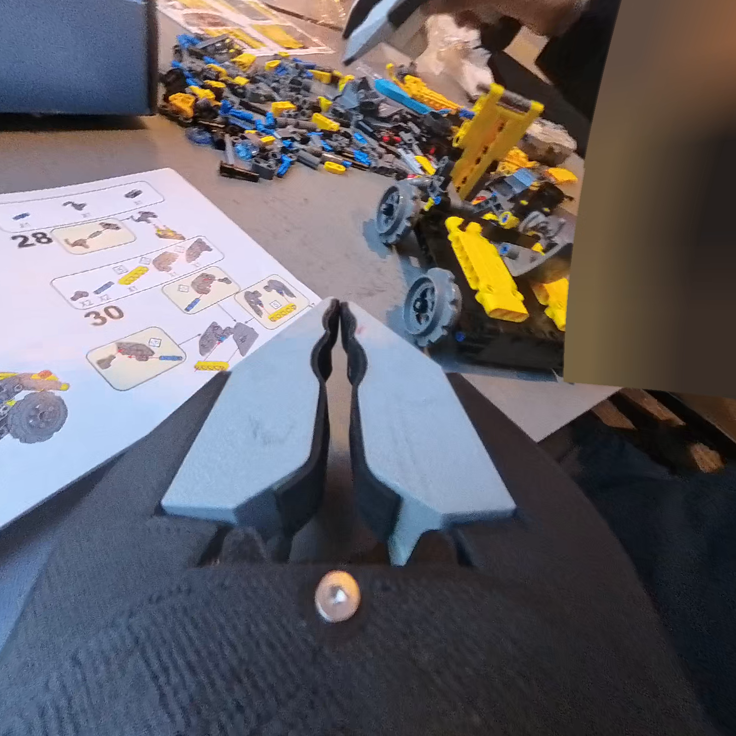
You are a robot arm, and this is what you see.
depth of the dark blue box at (x=23, y=39)
A rough figure will do. Answer: 14 centimeters
dist the open instruction booklet at (x=81, y=303) to the surface at (x=36, y=469)? A rough figure will do. Answer: 6 centimeters
If I'm looking through this camera, how far away is the open instruction booklet at (x=81, y=303)? A rough figure will do. Answer: 13 centimeters
How far off is the grey table at (x=306, y=221) from the surface at (x=500, y=468)? A rough figure will do. Answer: 19 centimeters
Farther one, the grey table at (x=306, y=221) or the surface at (x=183, y=425)? Answer: the grey table at (x=306, y=221)
Which is nearer in depth, the surface at (x=281, y=275) or the surface at (x=36, y=469)? Answer: the surface at (x=36, y=469)
From where the camera is, is the surface at (x=500, y=468) the more distant one compared to the surface at (x=298, y=244)? Answer: no
